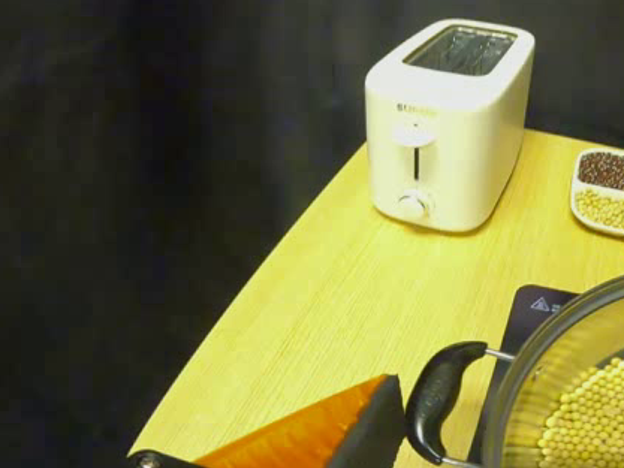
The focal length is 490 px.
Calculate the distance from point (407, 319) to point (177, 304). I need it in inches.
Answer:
17.6 inches
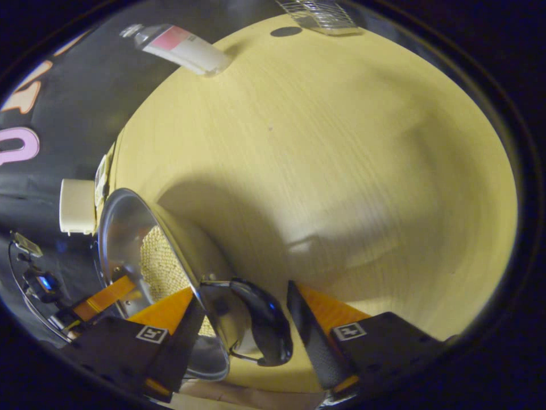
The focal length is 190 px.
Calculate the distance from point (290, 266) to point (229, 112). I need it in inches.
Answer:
7.9 inches
